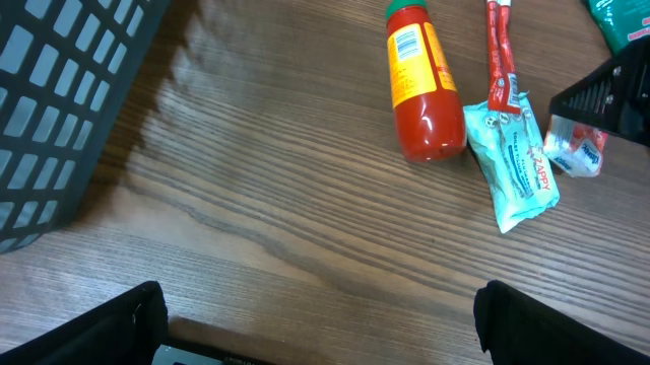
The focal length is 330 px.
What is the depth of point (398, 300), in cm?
32.7
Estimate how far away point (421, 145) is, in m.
0.28
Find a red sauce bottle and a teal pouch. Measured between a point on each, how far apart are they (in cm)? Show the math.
Red sauce bottle: pixel (430, 120), depth ≈ 28.4 cm
Teal pouch: pixel (504, 136), depth ≈ 31.2 cm
Difference across the image ≈ 8.1 cm
Depth difference = 31.2 - 28.4 = 2.8 cm
Straight-line distance = √(difference across the image² + depth difference²) = √(8.1² + 2.8²) = 8.6 cm
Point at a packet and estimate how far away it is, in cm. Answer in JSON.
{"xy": [574, 142], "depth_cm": 29.9}
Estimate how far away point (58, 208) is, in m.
0.28
